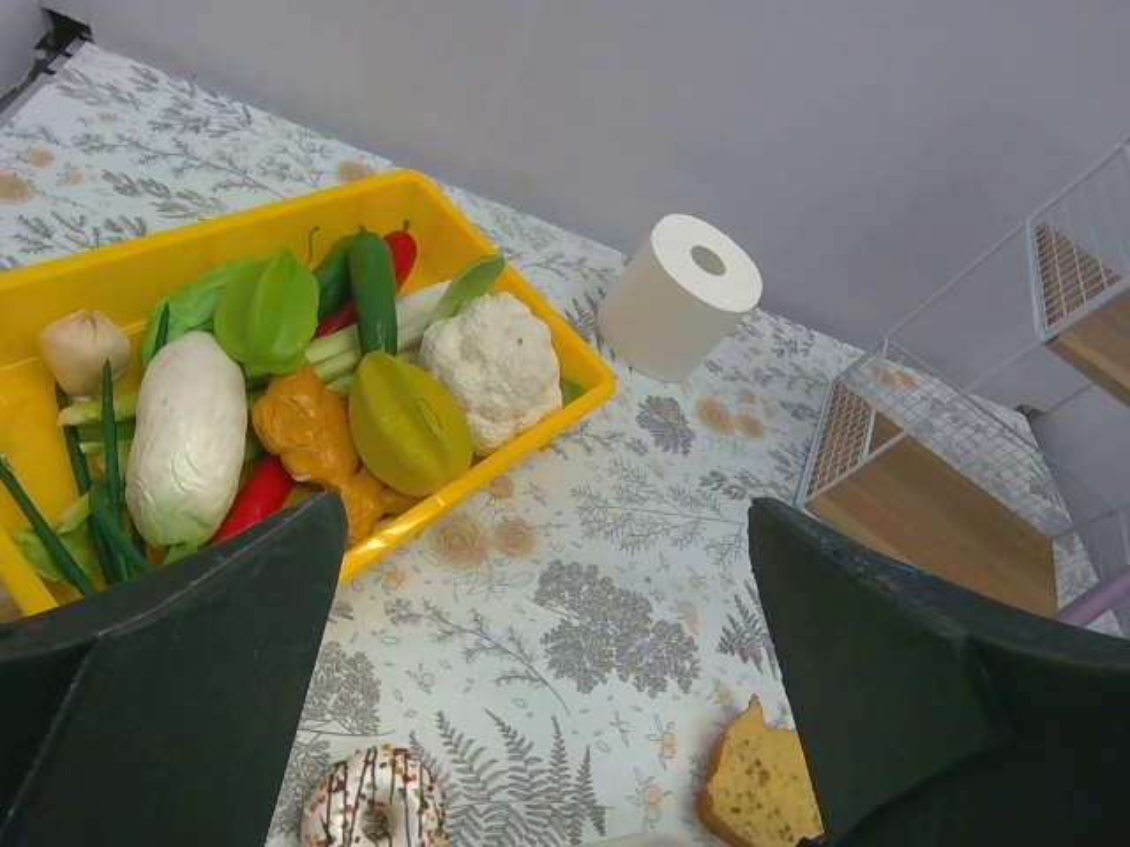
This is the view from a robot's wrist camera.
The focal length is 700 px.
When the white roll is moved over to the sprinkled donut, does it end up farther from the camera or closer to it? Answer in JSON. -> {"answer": "closer"}
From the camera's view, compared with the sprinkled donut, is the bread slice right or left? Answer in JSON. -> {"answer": "right"}
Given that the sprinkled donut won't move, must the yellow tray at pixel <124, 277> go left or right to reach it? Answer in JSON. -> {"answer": "right"}
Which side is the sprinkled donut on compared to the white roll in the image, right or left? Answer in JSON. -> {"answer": "left"}
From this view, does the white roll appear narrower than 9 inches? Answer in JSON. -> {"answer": true}
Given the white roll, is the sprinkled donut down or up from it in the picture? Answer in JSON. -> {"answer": "down"}
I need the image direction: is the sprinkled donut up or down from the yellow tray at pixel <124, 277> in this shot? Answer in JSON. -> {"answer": "down"}
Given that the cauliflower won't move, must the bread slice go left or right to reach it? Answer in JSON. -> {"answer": "left"}
